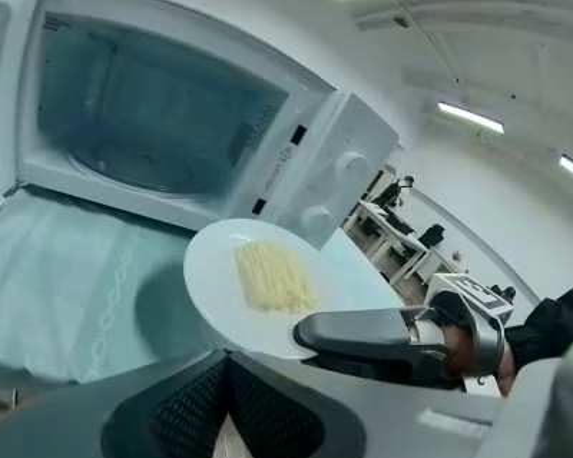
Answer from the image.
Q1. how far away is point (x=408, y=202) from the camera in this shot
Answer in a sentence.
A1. The camera is separated from point (x=408, y=202) by 516.9 centimetres.

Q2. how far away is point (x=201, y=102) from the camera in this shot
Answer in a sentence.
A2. The camera is separated from point (x=201, y=102) by 37.9 centimetres.

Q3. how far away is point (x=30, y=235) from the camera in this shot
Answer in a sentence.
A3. The camera is separated from point (x=30, y=235) by 12.0 centimetres.

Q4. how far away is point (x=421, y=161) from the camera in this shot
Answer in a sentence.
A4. The camera is separated from point (x=421, y=161) by 495.4 centimetres.

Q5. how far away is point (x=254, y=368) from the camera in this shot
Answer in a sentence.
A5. The camera is separated from point (x=254, y=368) by 8.2 centimetres.

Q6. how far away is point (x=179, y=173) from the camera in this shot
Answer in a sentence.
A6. The camera is separated from point (x=179, y=173) by 32.5 centimetres.

